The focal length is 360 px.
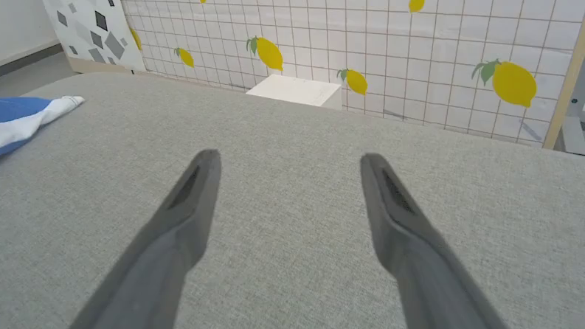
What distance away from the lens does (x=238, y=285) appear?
0.713 feet

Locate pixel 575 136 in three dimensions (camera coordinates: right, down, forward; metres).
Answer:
(0.575, -0.057, 0.754)

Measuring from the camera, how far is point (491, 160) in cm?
29.9

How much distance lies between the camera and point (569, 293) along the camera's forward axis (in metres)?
0.20

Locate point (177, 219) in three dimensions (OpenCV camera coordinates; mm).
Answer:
(-26, 12, 83)

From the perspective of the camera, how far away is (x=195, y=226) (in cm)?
8.6

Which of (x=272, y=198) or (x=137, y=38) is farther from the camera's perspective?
(x=137, y=38)

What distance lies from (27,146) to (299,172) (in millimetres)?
297

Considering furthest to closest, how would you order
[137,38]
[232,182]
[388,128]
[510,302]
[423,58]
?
[137,38], [423,58], [388,128], [232,182], [510,302]

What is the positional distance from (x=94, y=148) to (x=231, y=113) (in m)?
0.14

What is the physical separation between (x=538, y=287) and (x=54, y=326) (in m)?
0.27

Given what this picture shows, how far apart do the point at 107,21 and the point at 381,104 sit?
3.356ft

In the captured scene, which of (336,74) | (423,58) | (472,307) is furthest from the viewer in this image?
(336,74)

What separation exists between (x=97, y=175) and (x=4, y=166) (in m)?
0.12

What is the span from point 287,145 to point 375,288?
157mm

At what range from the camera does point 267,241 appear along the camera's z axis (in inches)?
9.49

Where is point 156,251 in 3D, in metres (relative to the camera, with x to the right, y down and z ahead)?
(-0.028, 0.018, 0.076)

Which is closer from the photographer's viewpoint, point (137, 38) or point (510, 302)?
point (510, 302)

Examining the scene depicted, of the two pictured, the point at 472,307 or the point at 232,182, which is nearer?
the point at 472,307

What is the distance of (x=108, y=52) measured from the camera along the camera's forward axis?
1.36 metres

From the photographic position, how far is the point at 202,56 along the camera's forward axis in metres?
1.12

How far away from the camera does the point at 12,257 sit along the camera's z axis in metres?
0.25

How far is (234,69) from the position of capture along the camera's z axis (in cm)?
107.9
